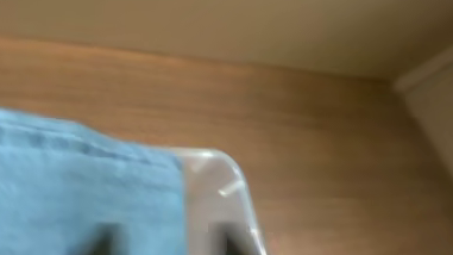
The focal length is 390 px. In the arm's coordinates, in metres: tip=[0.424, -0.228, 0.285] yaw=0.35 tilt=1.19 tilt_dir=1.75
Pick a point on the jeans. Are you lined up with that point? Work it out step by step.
Jeans: pixel (69, 205)
Going straight down, the gripper lands: below the image
Error right in the image ≈ -0.002 m
Error up in the image ≈ 0.072 m
Image right, in the arm's axes = (cos(yaw), sin(yaw)) = (cos(0.35), sin(0.35)) = (0.939, 0.343)
Image up, in the arm's axes = (-sin(yaw), cos(yaw)) = (-0.343, 0.939)
Move = error right × image right + error up × image up = -0.002 × (0.939, 0.343) + 0.072 × (-0.343, 0.939) = (-0.027, 0.067) m
Goal = tip + move = (0.424, -0.228) + (-0.027, 0.067) = (0.397, -0.161) m
Length of the move = √((-0.027)² + 0.067²) = 0.072 m
Lined up (within 0.02 m)? 0.072 ≥ 0.02, so no
